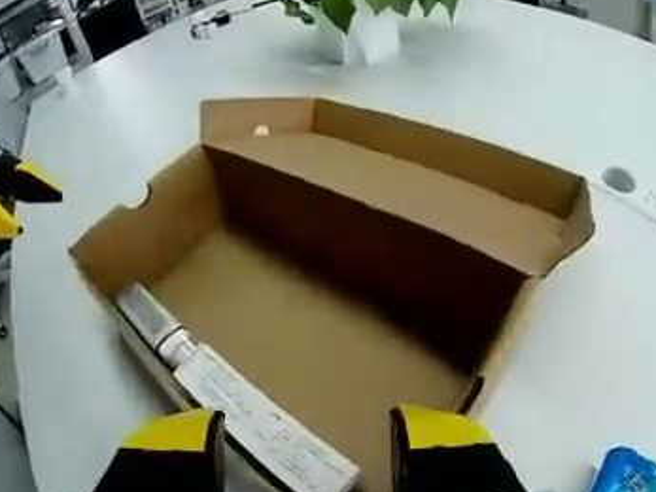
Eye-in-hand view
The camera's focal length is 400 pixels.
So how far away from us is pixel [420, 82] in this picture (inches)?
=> It's 20.7 inches away.
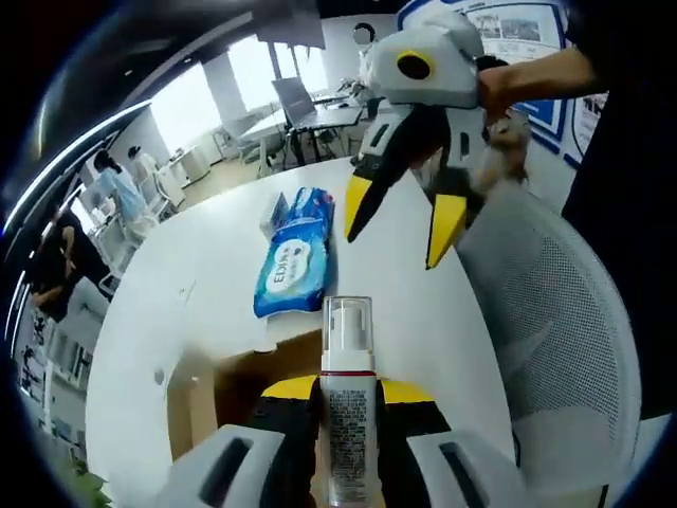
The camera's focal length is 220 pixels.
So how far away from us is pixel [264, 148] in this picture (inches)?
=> It's 70.3 inches away.
